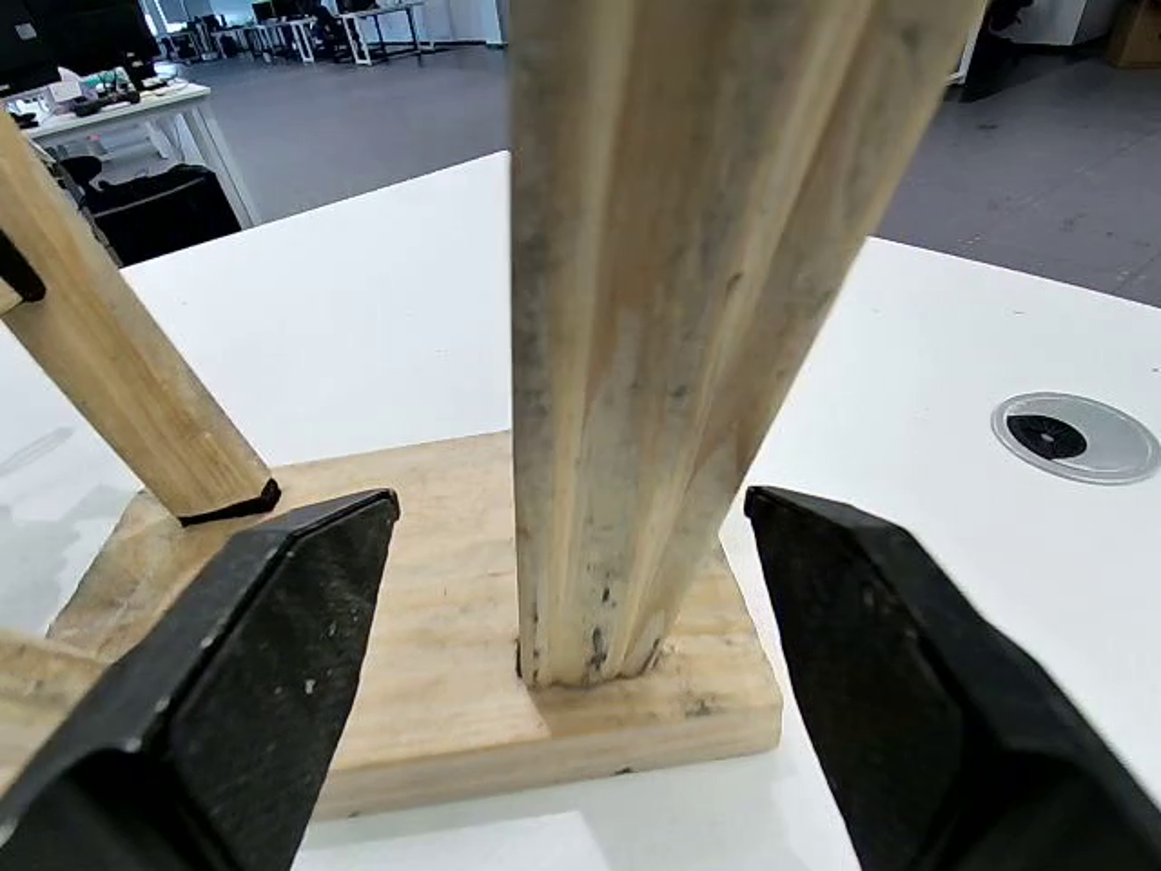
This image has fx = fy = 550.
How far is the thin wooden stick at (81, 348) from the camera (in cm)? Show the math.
Real size: about 3.7 cm
Edge pixels: (47, 374), (141, 305)
Size in pixels = sqrt((141 - 47)^2 + (374 - 305)^2) = 117 px
Depth = focal length * real size / size in pixels = 550 * 3.7 / 117 = 17.4 cm
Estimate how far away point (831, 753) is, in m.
0.075
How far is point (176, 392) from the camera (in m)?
0.197
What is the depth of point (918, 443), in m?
0.236
